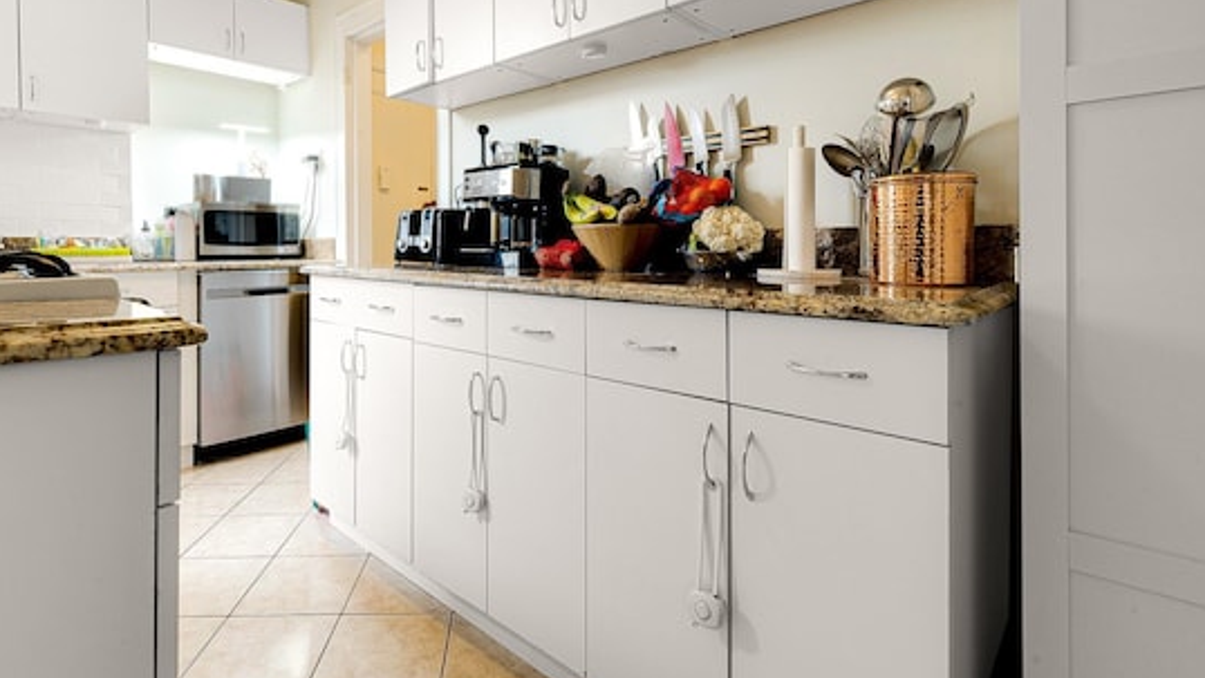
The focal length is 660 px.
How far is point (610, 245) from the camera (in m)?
1.844
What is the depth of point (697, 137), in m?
1.950
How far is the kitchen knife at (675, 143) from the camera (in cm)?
199.5
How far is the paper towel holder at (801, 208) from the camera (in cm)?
144.5
